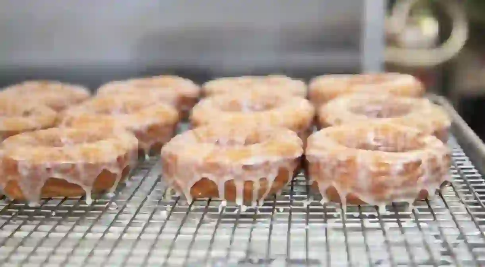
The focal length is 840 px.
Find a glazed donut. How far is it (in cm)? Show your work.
Position in the image: (376, 164)
Endpoints: (308, 161), (449, 165)
Span in the image = √((449 - 308)² + (165 - 161)²) = 141 px
Real span ≈ 8.9 cm
Depth = focal length · real span / span in the image = 840 · 8.9 / 141 = 53.0 cm
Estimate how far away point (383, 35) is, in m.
0.744
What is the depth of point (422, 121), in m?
0.585
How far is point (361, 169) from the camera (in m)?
0.519
